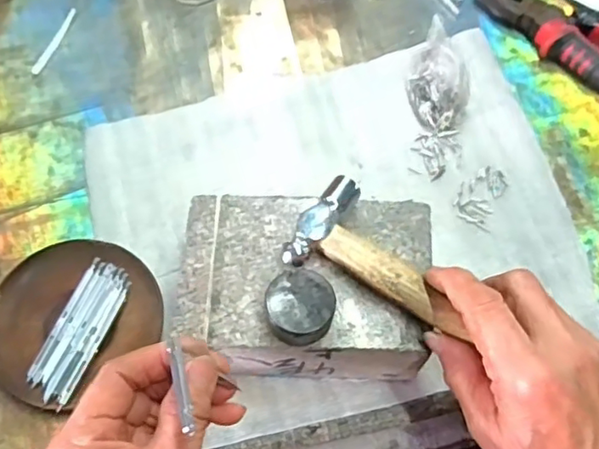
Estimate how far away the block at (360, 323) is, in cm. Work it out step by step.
Edge pixels: (180, 260), (432, 259)
Real size: about 15.8 cm
Size in the image = sqrt((432 - 180)^2 + (260 - 259)^2) = 252 px
Focal length: about 590 px
Distance = focal length * real size / size in the image = 590 * 15.8 / 252 = 37.0 cm
